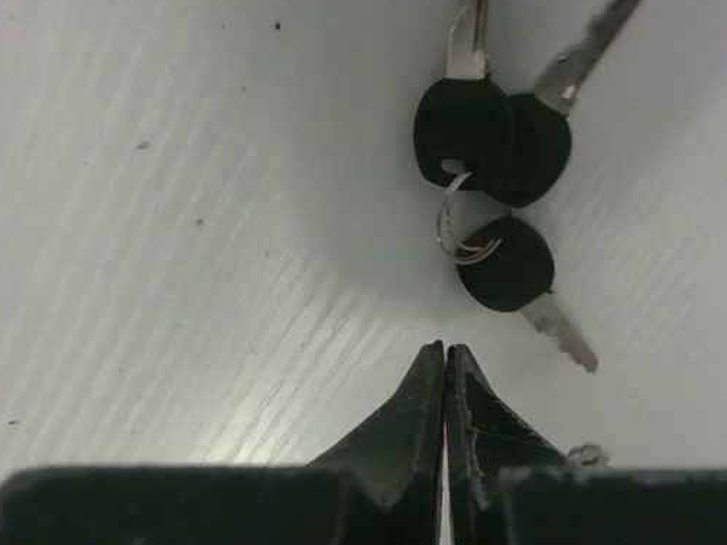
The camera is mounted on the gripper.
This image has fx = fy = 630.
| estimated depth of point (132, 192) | 15.2 cm |
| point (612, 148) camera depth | 14.0 cm |
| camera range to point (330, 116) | 14.2 cm |
